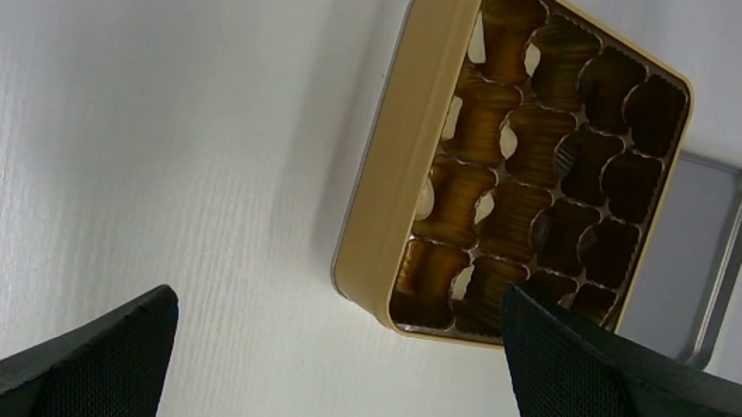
Approach-axis distance from fingertips to the gold gridded tin at <391, 163>, please. Answer in a sentence.

Along the tool axis, the gold gridded tin at <391, 163> sits beyond the tool tip by 11.8 cm.

Camera view: the gold gridded tin at <391, 163> left or right of the gripper? Answer in a sentence.

The gold gridded tin at <391, 163> is positioned to the gripper's right.

